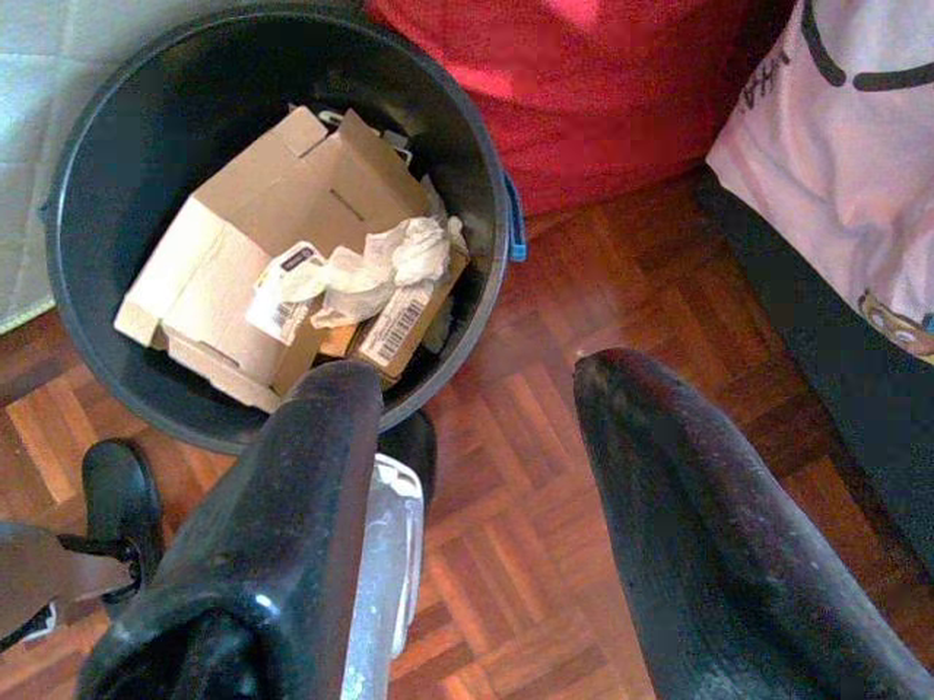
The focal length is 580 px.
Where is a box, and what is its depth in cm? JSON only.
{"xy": [310, 185], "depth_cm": 46.0}
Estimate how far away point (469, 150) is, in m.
0.39
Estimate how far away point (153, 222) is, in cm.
44.0
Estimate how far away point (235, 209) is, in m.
0.45
